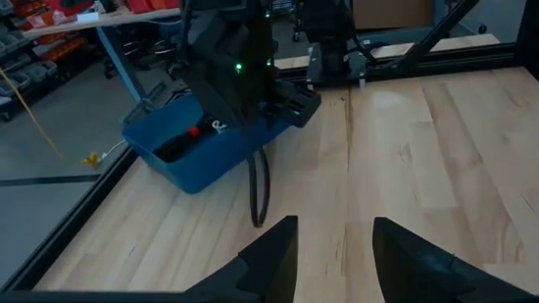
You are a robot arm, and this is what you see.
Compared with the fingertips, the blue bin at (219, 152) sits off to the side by fifteen centimetres to the left.
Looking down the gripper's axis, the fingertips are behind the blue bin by thirty-seven centimetres.
